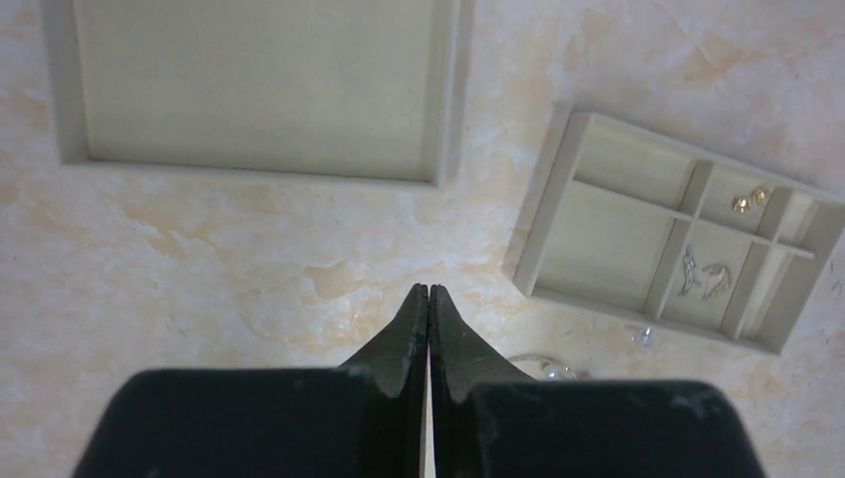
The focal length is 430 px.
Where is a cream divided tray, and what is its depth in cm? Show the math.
Position in the image: (644, 223)
Edges: (654, 326), (712, 153)
Size in the image = sqrt((712 - 654)^2 + (326 - 153)^2) = 182 px
Physical size ≈ 13.6 cm
Distance = focal length * physical size / size in the image = 430 * 13.6 / 182 = 32.1 cm
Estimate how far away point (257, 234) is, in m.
0.297
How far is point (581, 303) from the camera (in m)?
0.323
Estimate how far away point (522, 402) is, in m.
0.032
